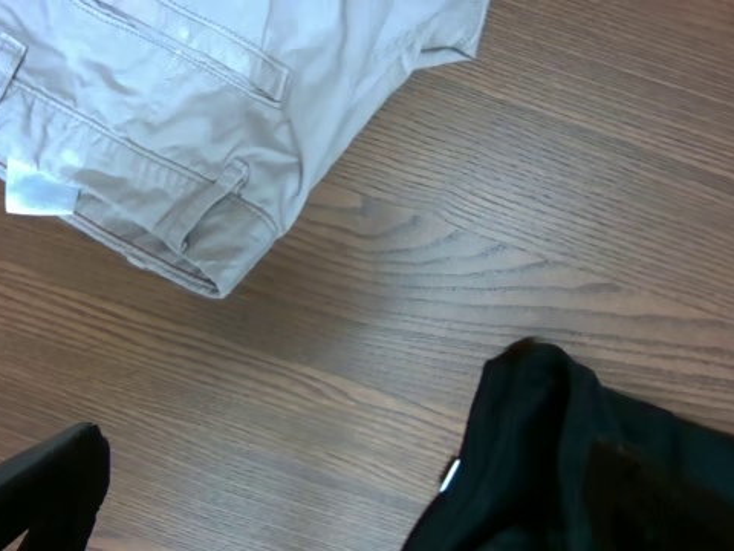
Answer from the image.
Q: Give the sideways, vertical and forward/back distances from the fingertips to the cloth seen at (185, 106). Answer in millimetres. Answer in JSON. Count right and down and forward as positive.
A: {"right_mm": -82, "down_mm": -39, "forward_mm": 192}
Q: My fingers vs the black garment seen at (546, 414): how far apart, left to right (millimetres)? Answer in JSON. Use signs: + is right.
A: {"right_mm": 136}
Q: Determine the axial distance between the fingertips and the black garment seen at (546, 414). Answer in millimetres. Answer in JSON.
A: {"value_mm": 193}
